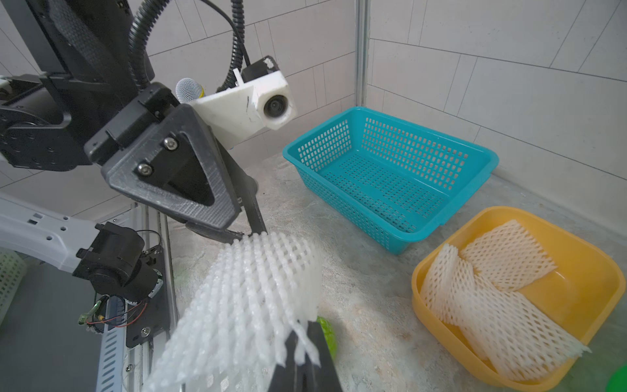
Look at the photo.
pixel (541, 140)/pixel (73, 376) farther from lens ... pixel (541, 140)
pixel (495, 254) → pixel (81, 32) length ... 535 mm
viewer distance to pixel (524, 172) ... 467 mm
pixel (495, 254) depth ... 358 mm
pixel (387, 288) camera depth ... 379 mm
